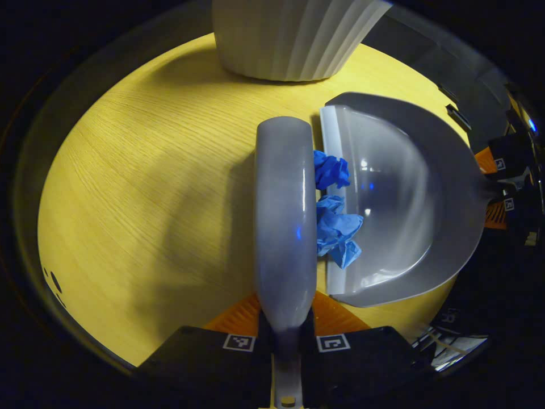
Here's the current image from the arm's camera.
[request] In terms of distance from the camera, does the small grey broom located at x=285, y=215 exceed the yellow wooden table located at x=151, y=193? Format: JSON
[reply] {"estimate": false}
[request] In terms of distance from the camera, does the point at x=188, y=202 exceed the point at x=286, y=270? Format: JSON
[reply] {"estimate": true}
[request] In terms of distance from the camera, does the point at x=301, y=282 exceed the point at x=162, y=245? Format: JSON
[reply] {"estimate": false}
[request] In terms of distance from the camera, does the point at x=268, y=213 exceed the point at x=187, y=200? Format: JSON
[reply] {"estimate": false}
